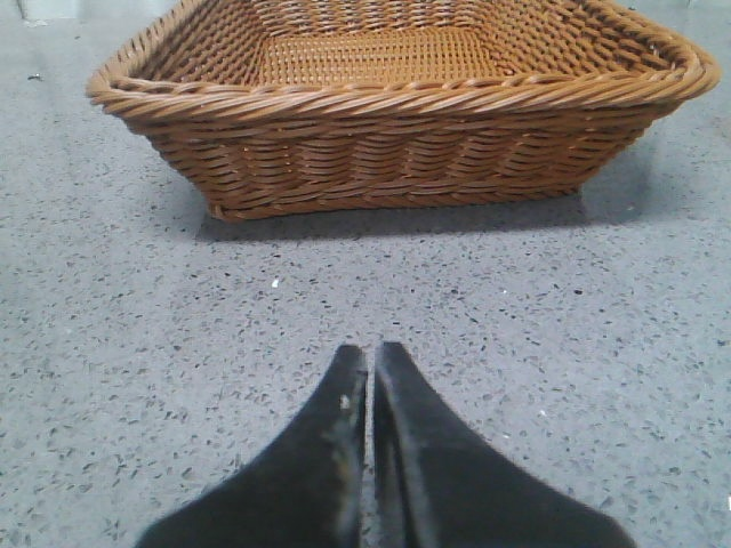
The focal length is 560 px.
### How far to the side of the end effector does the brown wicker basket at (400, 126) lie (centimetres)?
1.4 right

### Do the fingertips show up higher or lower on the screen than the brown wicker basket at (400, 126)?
lower

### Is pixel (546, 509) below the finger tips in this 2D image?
yes

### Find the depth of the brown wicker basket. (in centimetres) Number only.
20.8

